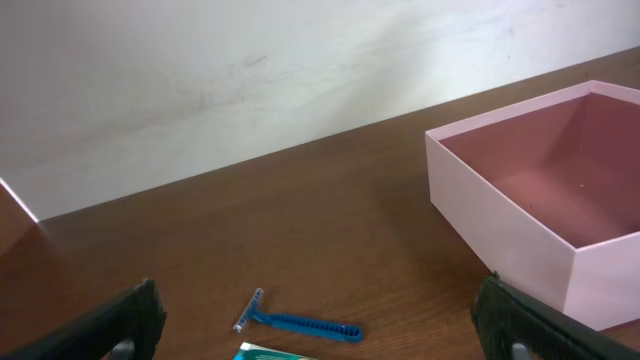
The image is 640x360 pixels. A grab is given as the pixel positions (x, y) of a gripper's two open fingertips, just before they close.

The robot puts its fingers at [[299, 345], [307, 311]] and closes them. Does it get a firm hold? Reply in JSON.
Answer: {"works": true}

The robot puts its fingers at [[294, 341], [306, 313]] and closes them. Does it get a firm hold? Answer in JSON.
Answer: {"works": true}

